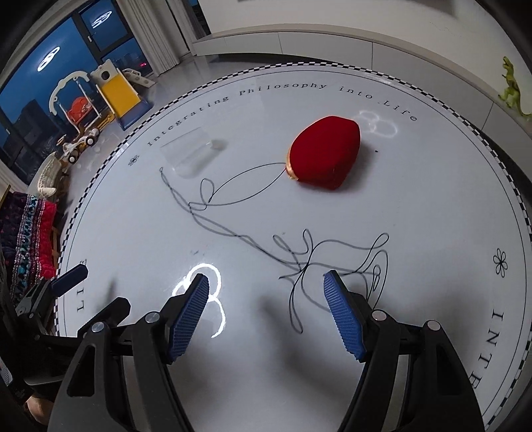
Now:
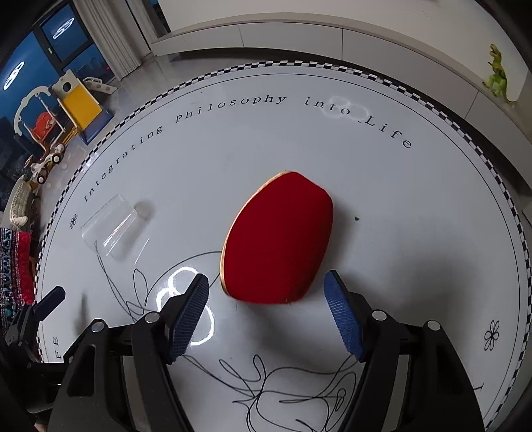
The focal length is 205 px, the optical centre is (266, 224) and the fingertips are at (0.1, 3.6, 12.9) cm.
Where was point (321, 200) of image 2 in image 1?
[353, 126]
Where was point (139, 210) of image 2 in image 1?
[210, 144]
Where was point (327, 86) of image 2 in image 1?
[355, 81]
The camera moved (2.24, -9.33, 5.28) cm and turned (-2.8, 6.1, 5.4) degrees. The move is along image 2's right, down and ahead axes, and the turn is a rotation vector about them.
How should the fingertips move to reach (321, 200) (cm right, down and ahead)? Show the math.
In image 1: (353, 126)
Lens distortion: too large to triangulate
Depth ≈ 11.6 cm
Right of the camera = (x − centre x) × depth ÷ focal length = (321 − 266) × 11.6 ÷ 205 = 3.1 cm
Down from the camera = (y − centre y) × depth ÷ focal length = (200 − 224) × 11.6 ÷ 205 = -1.4 cm
From the fingertips = (right, down, depth) − fingertips = (3.1, -1.4, 11.6) − (0.1, 3.6, 12.9) = (3.0, -5.0, -1.3) cm
Between the fingers? no
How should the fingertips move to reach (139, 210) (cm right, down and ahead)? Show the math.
In image 1: (210, 144)
Lens distortion: too large to triangulate
Depth ≈ 18.2 cm
Right of the camera ≈ -13.1 cm
Down from the camera ≈ -1.4 cm
From the fingertips = (right, down, depth) − fingertips = (-13.1, -1.4, 18.2) − (0.1, 3.6, 12.9) = (-13.2, -5.0, 5.3) cm
Between the fingers? no
